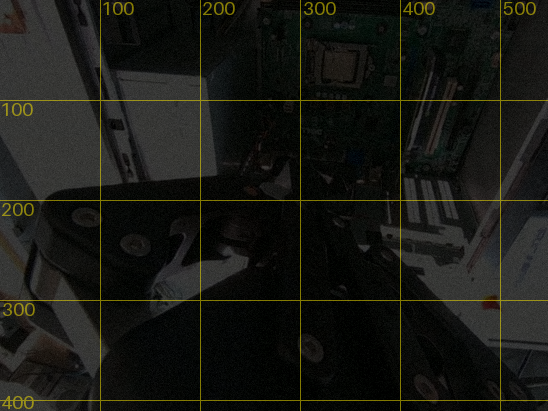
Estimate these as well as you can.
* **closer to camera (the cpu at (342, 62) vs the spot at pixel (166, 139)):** The spot at pixel (166, 139).
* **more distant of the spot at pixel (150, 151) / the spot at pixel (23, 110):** The spot at pixel (23, 110).
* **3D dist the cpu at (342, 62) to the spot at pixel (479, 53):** 5.2 inches.
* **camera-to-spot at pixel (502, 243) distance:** 10.9 inches.
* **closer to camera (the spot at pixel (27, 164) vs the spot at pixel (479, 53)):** The spot at pixel (479, 53).
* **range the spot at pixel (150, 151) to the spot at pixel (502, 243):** 12.5 inches.
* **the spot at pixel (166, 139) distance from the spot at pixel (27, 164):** 18.7 inches.
